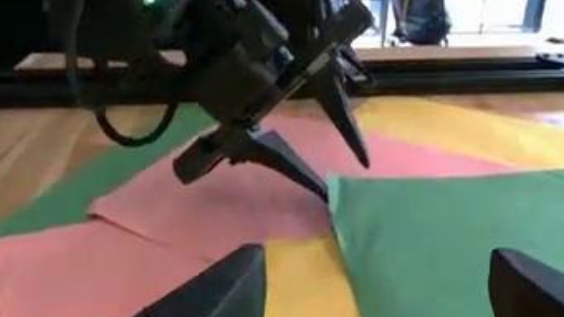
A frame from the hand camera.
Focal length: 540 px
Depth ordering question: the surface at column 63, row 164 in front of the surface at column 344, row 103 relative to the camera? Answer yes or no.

No

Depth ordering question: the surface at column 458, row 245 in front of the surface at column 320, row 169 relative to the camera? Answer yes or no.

Yes

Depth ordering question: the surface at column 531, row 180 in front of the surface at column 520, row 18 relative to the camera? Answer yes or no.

Yes

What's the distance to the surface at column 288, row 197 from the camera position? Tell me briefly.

About 0.434 metres.

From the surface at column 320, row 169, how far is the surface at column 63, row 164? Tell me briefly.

It comes to 0.227 metres.

